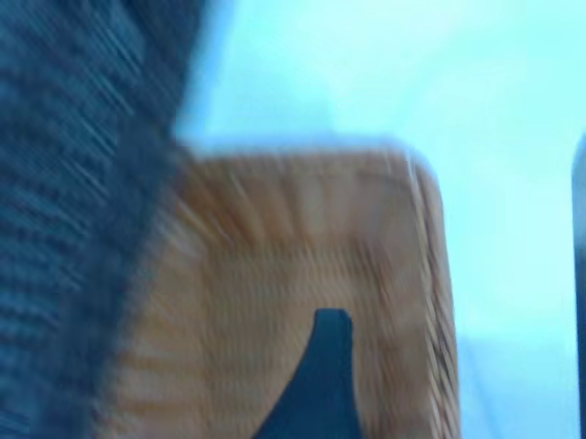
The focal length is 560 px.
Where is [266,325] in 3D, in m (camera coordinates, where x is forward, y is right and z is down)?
(0.421, -0.025, 0.074)

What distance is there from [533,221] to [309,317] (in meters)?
0.177

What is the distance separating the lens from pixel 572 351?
388 mm

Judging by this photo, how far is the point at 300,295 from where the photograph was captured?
420 mm

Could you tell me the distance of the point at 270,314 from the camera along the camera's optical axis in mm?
422

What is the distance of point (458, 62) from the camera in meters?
0.441

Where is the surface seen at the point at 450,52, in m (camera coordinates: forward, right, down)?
(0.444, 0.118, -0.138)

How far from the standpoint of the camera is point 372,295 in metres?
0.411

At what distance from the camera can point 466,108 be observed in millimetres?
433

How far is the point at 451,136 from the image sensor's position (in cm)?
43.0

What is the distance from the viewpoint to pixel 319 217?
39.4 centimetres

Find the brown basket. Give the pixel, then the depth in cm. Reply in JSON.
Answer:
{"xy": [302, 265], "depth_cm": 42.4}

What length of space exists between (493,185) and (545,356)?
0.126m

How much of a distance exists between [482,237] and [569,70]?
146 mm

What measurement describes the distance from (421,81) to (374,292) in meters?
0.170
